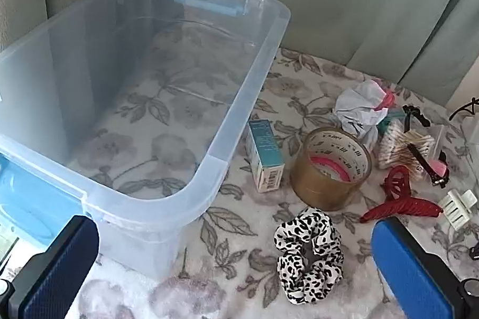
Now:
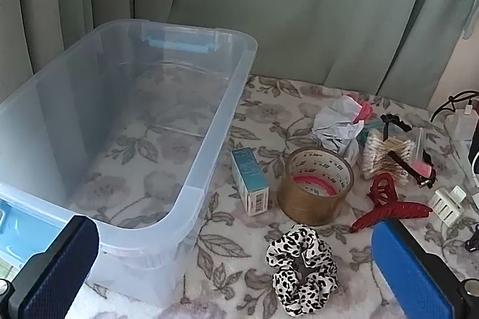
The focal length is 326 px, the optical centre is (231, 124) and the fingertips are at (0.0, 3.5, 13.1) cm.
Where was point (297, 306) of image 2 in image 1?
[300, 293]
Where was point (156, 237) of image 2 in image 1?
[164, 213]
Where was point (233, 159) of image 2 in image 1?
[250, 130]
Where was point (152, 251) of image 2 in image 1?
[158, 227]
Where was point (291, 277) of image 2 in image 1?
[298, 263]
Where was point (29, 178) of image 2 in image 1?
[30, 130]
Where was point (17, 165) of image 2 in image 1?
[19, 115]
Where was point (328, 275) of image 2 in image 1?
[335, 265]
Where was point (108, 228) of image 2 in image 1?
[111, 196]
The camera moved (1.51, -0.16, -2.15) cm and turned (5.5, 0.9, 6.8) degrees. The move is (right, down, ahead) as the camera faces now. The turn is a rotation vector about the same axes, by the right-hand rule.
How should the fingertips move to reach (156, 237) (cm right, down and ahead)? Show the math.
In image 1: (164, 213)
Lens distortion: too large to triangulate
Depth by eye ~ 17.2 cm
Right of the camera ~ -4.2 cm
Down from the camera ~ 6.4 cm
Offset = (right, down, depth) - fingertips = (-4.2, 6.4, 17.2) - (0.0, 3.5, 13.1) = (-4.2, 2.9, 4.1) cm
Is that point where the fingertips would close? no
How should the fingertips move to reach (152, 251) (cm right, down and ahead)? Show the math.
In image 1: (158, 227)
Lens distortion: too large to triangulate
Depth by eye ~ 16.8 cm
Right of the camera ~ -4.4 cm
Down from the camera ~ 7.1 cm
Offset = (right, down, depth) - fingertips = (-4.4, 7.1, 16.8) - (0.0, 3.5, 13.1) = (-4.4, 3.6, 3.7) cm
Is that point where the fingertips would close? no
